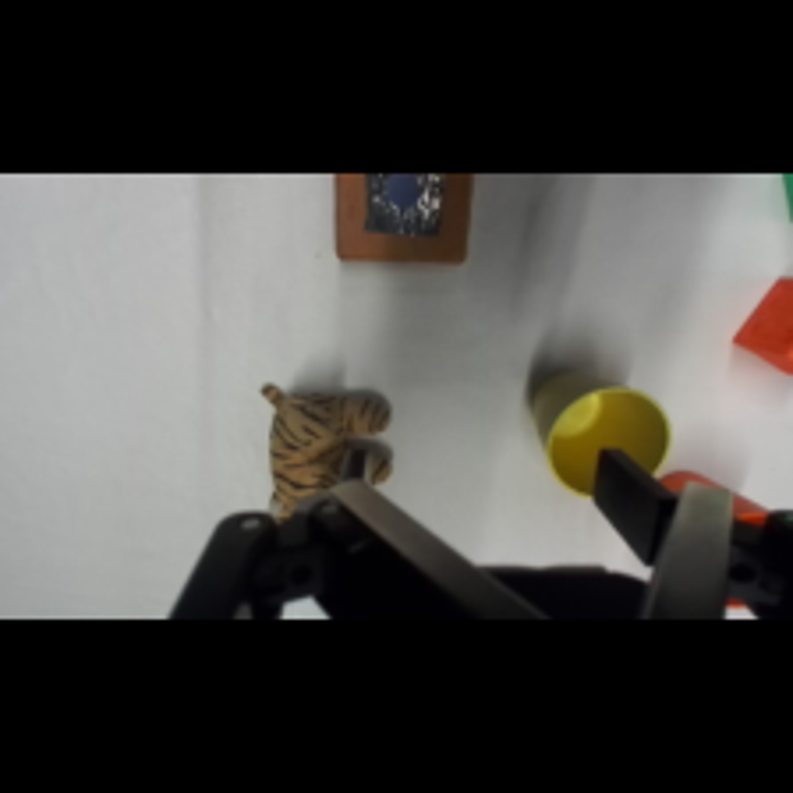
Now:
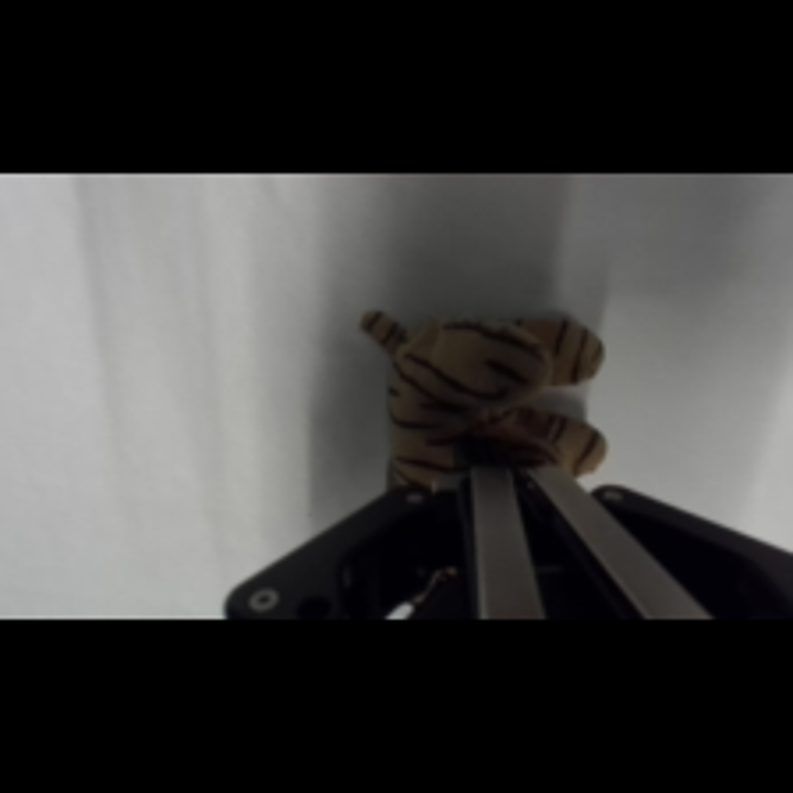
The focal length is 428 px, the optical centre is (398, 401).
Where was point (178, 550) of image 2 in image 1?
[148, 512]
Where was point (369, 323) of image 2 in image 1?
[265, 390]
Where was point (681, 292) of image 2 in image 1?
[437, 386]
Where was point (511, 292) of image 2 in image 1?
[343, 379]
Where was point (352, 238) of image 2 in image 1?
[253, 345]
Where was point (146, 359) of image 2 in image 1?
[134, 400]
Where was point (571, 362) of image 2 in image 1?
[369, 422]
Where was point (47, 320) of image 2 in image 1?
[78, 375]
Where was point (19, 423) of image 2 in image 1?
[56, 430]
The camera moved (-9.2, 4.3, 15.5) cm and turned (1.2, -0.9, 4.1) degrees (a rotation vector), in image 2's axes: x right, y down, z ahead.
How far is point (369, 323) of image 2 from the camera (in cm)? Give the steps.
Match in image 1: (265, 390)
Lens distortion: small
Corrected for the turn = (265, 390) rotated by (-1.2, 0.9, -4.1) degrees = (272, 408)
Shift in x = 272 - 369 = -97 px
Pixels from centre = 272 - 398 = -126 px
Depth = (focal length × move right - pixels from centre × move ahead) / shift = (428 × (-9.2) - (-126) × 15.5) / (-97) = (-3937.6 - (-1953)) / (-97) = -1984.6 / (-97) = 20.5 cm
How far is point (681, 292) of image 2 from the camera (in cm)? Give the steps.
Match in image 1: (437, 386)
Lens distortion: small
Corrected for the turn = (437, 386) rotated by (-1.2, 0.9, -4.1) degrees = (443, 392)
Shift in x = 443 - 681 = -238 px
Pixels from centre = 443 - 398 = 45 px
Depth = (focal length × move right - pixels from centre × move ahead) / shift = (428 × (-9.2) - 45 × 15.5) / (-238) = (-3937.6 - 697.5) / (-238) = -4635.1 / (-238) = 19.5 cm
